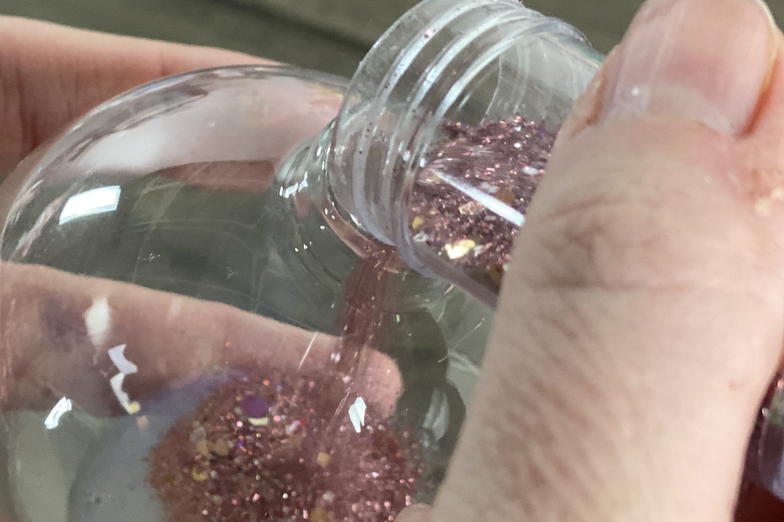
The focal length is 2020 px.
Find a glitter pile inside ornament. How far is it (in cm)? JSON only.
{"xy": [285, 482], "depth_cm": 27.7}
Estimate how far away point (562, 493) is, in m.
0.207
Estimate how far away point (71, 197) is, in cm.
29.3
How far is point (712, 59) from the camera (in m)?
0.228
